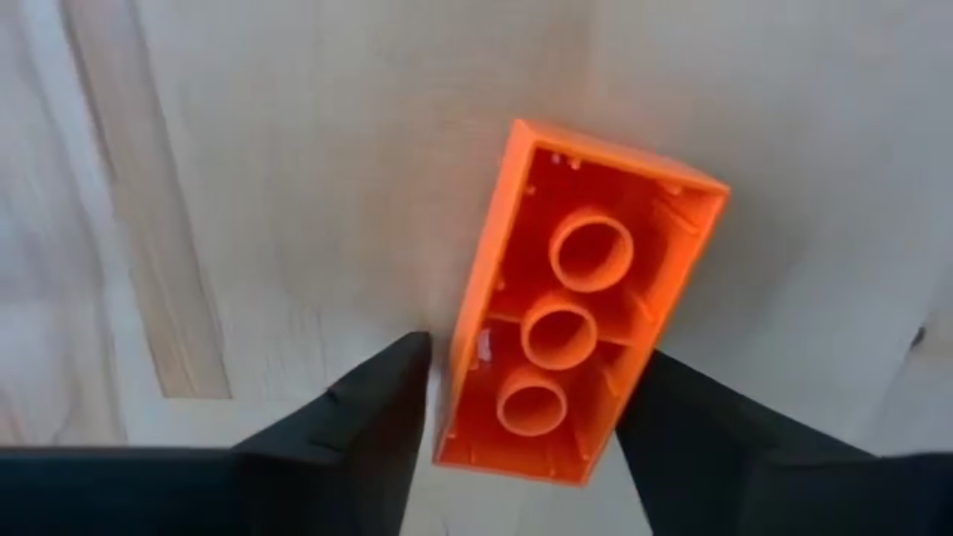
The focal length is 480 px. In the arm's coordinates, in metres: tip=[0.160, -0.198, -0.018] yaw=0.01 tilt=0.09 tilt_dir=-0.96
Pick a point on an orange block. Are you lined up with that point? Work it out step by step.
Orange block: at (574, 304)
Where the gripper would land: (524, 356)
Offset right in the image ≈ 0.004 m
Offset up in the image ≈ 0.026 m
Image right, in the arm's axes = (cos(yaw), sin(yaw)) = (cos(0.01), sin(0.01)) = (1.000, 0.010)
Image up, in the arm's axes = (-sin(yaw), cos(yaw)) = (-0.010, 1.000)
Move = offset right × image right + offset up × image up = 0.004 × (1.000, 0.010) + 0.026 × (-0.010, 1.000) = (0.004, 0.026) m
New position = tip + move = (0.160, -0.198) + (0.004, 0.026) = (0.164, -0.172) m
Length of the move = √(0.004² + 0.026²) = 0.026 m
Lined up (within 0.02 m)? 0.026 ≥ 0.02, so no
